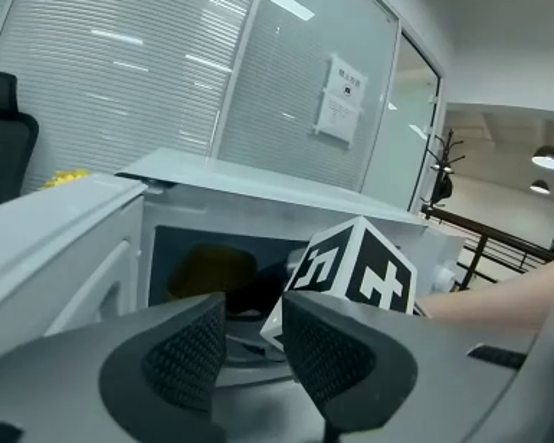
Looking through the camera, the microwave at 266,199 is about 6 inches away.
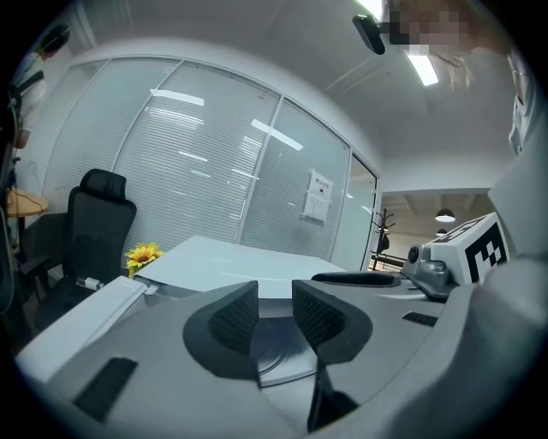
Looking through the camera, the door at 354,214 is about 63 inches away.
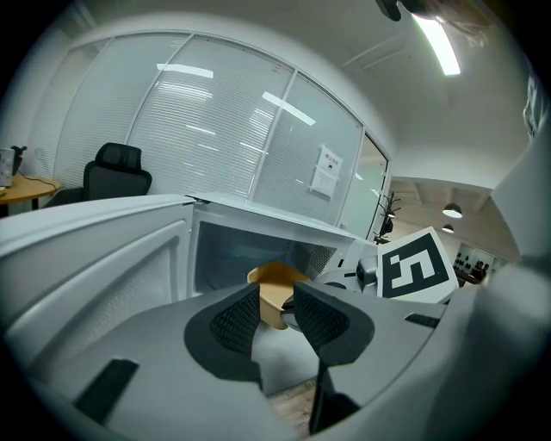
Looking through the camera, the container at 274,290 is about 10 inches away.
